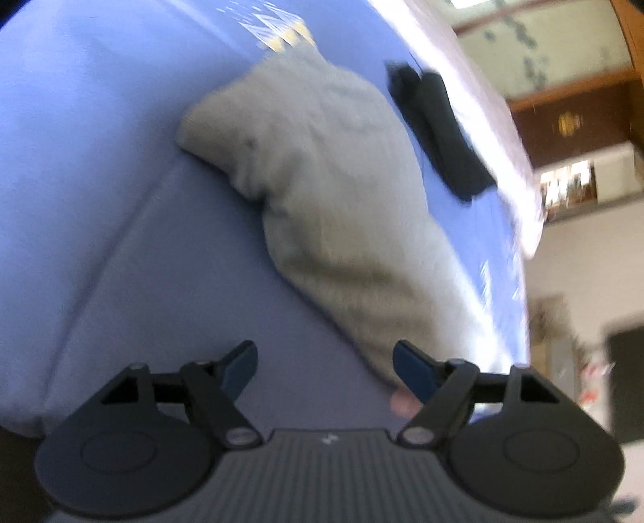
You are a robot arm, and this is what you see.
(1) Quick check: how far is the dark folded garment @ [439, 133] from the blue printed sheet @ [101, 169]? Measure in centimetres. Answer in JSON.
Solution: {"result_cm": 46.5}
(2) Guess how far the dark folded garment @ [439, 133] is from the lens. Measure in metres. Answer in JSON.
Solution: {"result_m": 0.426}
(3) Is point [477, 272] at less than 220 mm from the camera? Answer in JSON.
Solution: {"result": false}
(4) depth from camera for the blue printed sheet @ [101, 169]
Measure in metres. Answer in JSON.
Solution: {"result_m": 0.109}
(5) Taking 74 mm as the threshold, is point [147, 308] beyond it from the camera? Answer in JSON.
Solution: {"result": true}
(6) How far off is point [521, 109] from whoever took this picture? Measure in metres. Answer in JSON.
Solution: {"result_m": 1.830}
